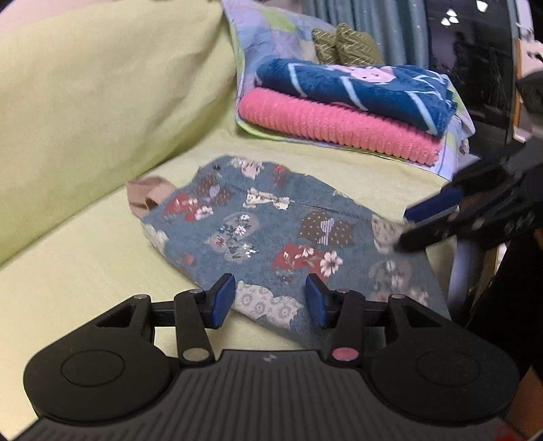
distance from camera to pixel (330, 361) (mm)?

That's 58 millimetres.

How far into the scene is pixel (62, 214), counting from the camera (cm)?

The camera is 35.8 centimetres from pixel (62, 214).

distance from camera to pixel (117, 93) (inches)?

I'd estimate 14.9 inches.

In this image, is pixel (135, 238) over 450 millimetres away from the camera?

no

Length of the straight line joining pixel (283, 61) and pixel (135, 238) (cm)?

Approximately 55.5 centimetres.

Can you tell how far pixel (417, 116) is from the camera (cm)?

Depth: 37.4 centimetres.

